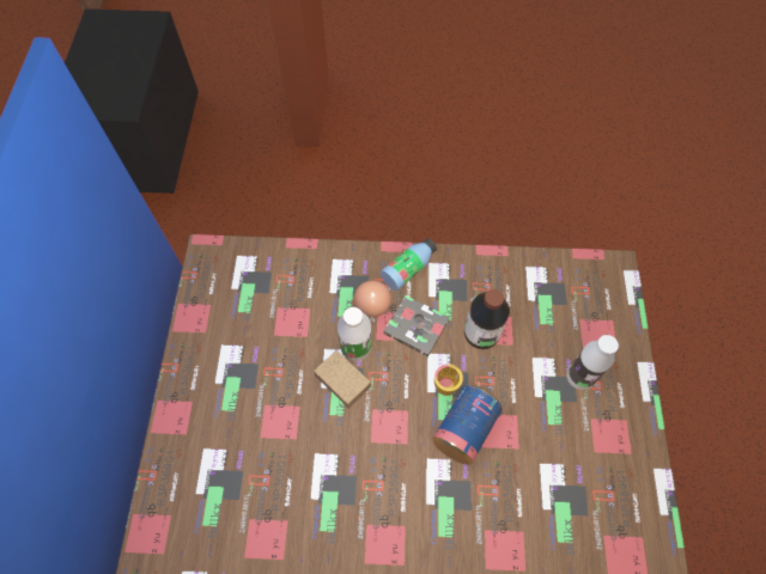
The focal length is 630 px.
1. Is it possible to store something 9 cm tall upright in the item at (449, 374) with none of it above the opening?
No
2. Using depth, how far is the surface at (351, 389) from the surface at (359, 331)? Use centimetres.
11 cm
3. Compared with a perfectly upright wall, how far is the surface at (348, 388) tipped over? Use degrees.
90°
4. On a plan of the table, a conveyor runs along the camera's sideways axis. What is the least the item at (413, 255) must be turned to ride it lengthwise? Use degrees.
44°
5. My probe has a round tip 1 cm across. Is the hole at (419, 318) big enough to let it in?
Yes
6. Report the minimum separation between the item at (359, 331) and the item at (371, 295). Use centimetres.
2 cm
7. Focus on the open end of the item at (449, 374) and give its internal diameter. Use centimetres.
4 cm
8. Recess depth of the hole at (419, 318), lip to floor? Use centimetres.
1 cm
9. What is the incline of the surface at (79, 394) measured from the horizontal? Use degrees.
90°
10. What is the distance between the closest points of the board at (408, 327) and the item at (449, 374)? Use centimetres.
4 cm
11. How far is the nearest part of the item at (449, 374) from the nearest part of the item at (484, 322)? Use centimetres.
7 cm
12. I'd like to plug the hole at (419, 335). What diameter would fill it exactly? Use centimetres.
3 cm
